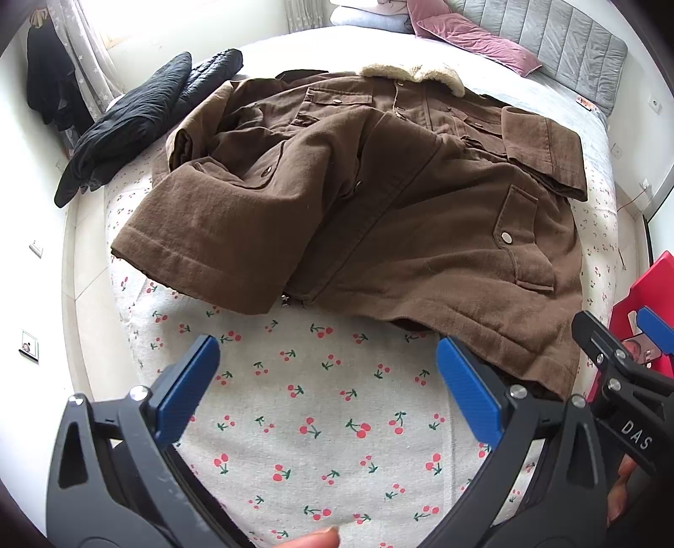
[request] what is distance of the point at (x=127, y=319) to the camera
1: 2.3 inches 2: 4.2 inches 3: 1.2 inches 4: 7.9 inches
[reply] 4
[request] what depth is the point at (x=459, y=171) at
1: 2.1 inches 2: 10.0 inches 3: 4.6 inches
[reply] 2
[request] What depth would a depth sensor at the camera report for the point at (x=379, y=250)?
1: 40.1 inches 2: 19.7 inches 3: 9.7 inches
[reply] 3
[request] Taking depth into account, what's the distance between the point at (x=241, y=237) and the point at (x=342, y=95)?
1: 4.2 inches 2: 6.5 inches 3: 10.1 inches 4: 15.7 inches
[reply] 4
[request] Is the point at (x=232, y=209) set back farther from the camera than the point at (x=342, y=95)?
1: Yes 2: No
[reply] 2
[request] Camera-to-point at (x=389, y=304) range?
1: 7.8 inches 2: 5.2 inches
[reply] 1
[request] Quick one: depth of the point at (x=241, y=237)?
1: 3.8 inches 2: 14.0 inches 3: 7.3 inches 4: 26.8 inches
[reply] 3
